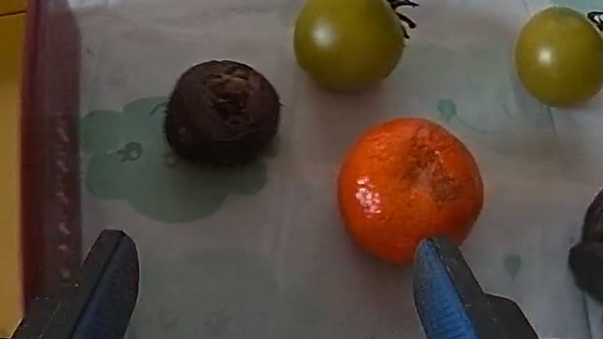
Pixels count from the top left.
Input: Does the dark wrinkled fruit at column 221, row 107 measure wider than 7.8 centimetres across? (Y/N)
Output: N.
